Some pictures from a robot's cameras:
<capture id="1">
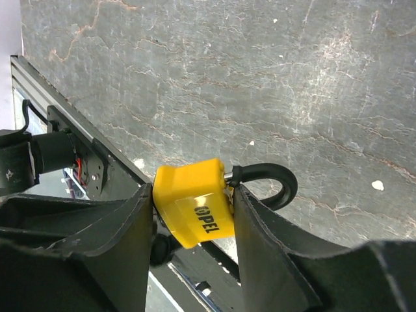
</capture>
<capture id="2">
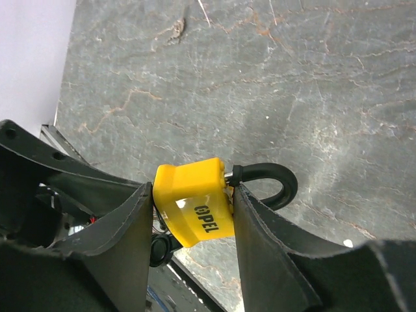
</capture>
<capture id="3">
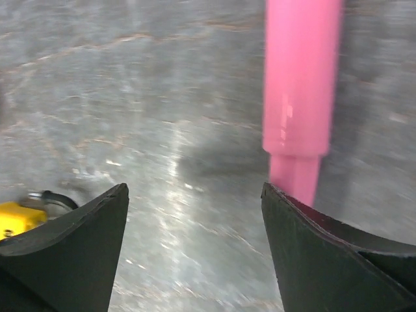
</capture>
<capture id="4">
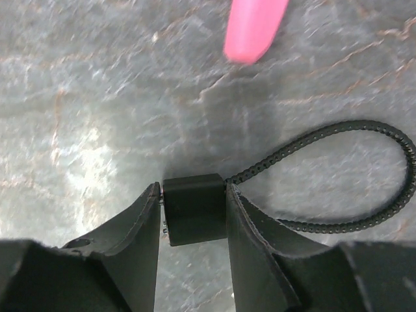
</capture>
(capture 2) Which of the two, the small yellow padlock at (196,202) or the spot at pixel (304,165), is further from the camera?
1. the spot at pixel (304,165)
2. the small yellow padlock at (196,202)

1

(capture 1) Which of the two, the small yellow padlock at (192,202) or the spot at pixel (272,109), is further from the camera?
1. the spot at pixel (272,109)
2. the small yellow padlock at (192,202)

1

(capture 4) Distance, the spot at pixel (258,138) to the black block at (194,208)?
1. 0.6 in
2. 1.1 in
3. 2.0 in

3

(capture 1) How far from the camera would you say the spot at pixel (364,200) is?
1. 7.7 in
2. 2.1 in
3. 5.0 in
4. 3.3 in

1

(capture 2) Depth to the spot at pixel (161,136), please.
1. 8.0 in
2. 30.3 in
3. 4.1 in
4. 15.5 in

4

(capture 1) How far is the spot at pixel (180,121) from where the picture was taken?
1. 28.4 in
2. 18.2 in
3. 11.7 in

3

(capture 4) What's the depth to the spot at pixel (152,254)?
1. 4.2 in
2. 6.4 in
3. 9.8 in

1

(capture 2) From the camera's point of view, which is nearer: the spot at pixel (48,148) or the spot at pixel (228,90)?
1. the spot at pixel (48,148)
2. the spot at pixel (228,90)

1

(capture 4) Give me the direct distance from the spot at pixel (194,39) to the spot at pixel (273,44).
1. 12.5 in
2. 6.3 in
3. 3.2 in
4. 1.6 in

4

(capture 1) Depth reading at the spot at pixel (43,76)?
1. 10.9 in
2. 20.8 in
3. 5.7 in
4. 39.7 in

2

